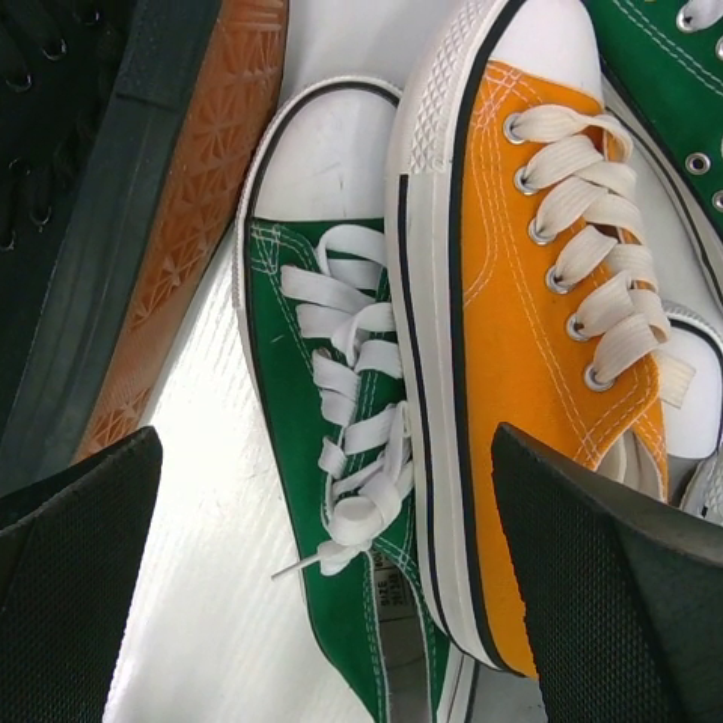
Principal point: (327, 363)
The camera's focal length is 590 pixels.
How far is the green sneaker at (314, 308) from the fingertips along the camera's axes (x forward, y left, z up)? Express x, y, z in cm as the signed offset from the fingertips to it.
(6.4, 0.3, 3.9)

